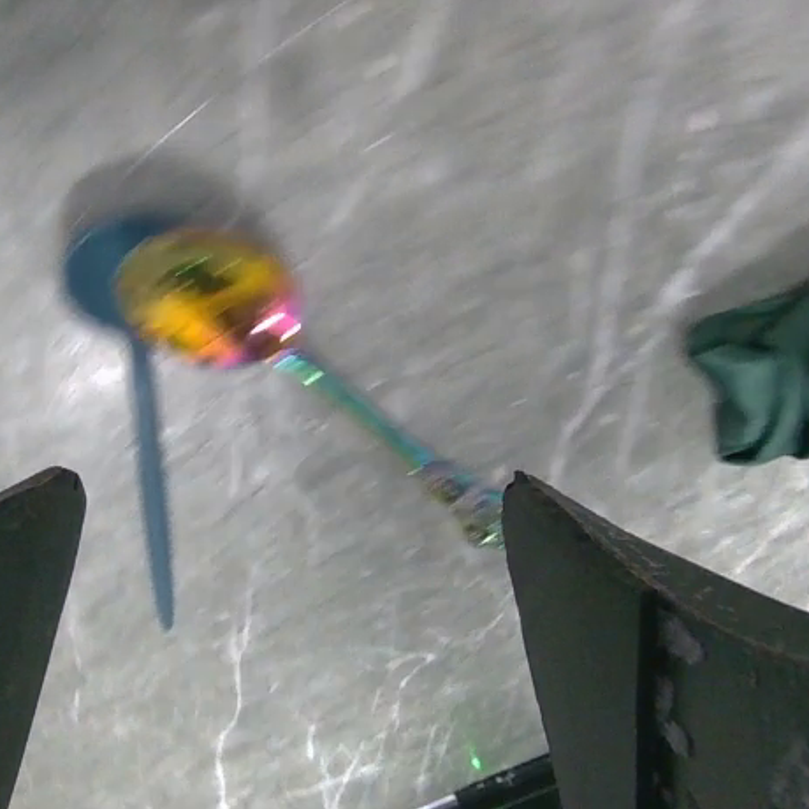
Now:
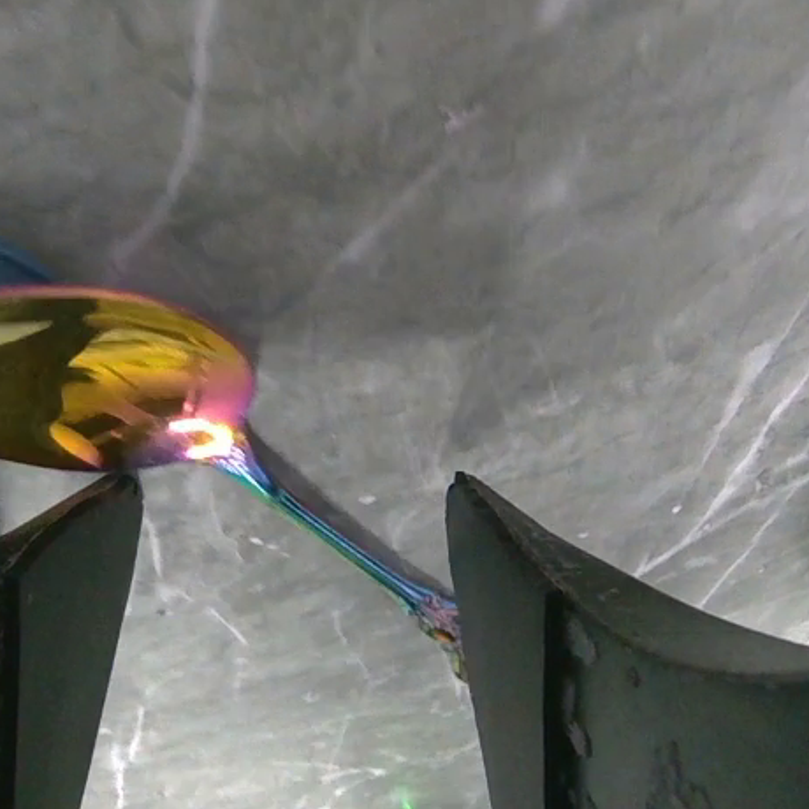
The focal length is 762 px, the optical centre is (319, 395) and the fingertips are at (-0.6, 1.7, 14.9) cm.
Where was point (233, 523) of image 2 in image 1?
[296, 411]
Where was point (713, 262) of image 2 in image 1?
[534, 201]
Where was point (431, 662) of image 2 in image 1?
[444, 529]
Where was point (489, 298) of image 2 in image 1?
[416, 237]
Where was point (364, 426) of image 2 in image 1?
[363, 329]
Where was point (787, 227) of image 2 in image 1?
[567, 175]
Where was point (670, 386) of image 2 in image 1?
[539, 280]
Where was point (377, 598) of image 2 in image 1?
[396, 469]
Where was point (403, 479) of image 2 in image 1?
[395, 366]
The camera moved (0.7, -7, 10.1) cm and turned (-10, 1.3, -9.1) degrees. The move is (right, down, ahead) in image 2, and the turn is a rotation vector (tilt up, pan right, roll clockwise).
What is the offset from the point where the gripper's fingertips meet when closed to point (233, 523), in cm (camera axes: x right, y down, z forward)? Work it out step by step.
Match in image 1: (296, 411)
Lens distortion: small
Corrected for the turn = (296, 411) rotated by (10, -1.3, 9.1) degrees = (287, 272)
Disparity in y = 272 − 523 = -251 px
Pixels from centre = 272 − 395 = -123 px
Depth = (focal length × move down − pixels from centre × move ahead) / disparity = (762 × (-7) − (-123) × 10.1) / (-251) = (-5334 − (-1242.3)) / (-251) = -4091.7 / (-251) = 16.3 cm
Right of the camera = (x − centre x) × depth / focal length = (233 − 319) × 16.3 / 762 = -1.8 cm
Down from the camera = (y − centre y) × depth / focal length = (523 − 395) × 16.3 / 762 = 2.7 cm
Offset = (right, down, depth) − fingertips = (-1.8, 2.7, 16.3) − (-0.6, 1.7, 14.9) = (-1.2, 1.0, 1.4) cm
Would the fingertips close on that exact spot? maybe
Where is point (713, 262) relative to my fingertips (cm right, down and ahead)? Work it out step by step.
Match in image 1: (534, 201)
Lens distortion: small
Corrected for the turn = (534, 201) rotated by (10, -1.3, 9.1) degrees = (568, 92)
Disparity in y = 92 − 262 = -170 px
Pixels from centre = 92 − 395 = -303 px
Depth = (focal length × move down − pixels from centre × move ahead) / disparity = (762 × (-7) − (-303) × 10.1) / (-170) = (-5334 − (-3060.3)) / (-170) = -2273.7 / (-170) = 13.4 cm
Right of the camera = (x − centre x) × depth / focal length = (713 − 319) × 13.4 / 762 = 6.9 cm
Down from the camera = (y − centre y) × depth / focal length = (262 − 395) × 13.4 / 762 = -2.3 cm
Offset = (right, down, depth) − fingertips = (6.9, -2.3, 13.4) − (-0.6, 1.7, 14.9) = (7.5, -4.0, -1.5) cm
Would the fingertips close on that exact spot? no
